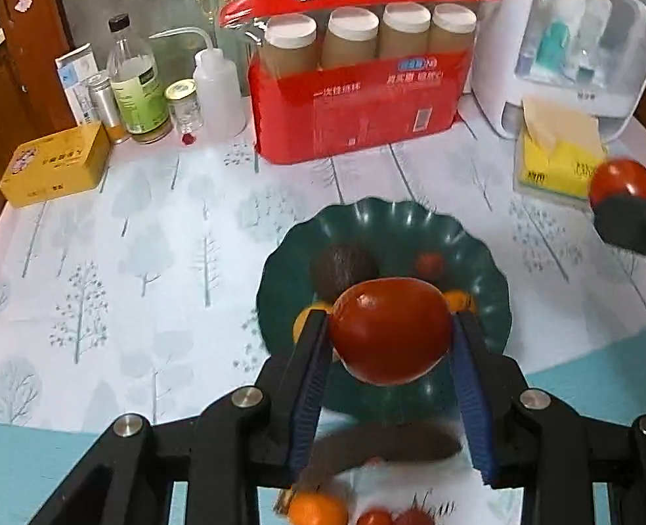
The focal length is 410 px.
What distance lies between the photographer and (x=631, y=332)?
0.349m

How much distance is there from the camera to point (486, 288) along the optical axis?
379 mm

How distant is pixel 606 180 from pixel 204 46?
0.575 m

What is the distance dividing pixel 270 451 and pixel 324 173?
17.93 inches

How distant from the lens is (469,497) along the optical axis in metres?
0.286

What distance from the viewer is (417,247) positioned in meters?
0.424

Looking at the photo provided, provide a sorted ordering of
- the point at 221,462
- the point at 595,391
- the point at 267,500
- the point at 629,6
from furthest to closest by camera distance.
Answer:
the point at 629,6 > the point at 595,391 > the point at 267,500 > the point at 221,462

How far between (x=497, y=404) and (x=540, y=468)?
2.1cm

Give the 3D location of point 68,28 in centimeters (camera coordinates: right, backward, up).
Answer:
(-43.1, -47.5, 35.1)

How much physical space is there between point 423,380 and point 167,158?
1.464 feet

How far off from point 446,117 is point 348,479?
1.531ft

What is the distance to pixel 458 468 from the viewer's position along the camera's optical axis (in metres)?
0.302

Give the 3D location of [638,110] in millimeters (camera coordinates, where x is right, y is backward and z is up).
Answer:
(1747, -1630, 823)

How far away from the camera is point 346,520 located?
0.263 m

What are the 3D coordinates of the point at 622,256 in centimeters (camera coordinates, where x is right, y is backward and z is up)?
(37.2, -40.6, -0.2)

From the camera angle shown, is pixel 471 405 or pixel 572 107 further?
pixel 572 107

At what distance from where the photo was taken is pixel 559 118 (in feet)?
1.407

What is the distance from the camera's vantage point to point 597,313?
0.368 metres

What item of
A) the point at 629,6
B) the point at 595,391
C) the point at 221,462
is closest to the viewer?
the point at 221,462

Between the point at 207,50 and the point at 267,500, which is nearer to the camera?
the point at 267,500

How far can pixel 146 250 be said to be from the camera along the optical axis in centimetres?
44.9

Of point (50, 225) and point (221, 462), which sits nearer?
point (221, 462)

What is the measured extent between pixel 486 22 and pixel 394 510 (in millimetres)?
590
